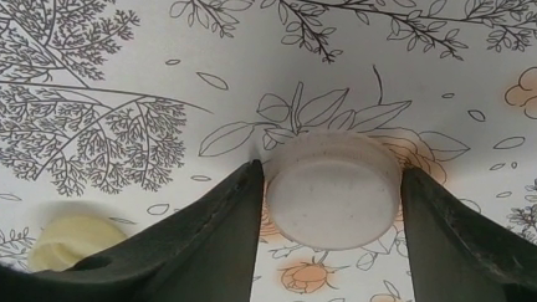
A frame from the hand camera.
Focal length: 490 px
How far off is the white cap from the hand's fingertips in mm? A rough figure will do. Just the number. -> 9
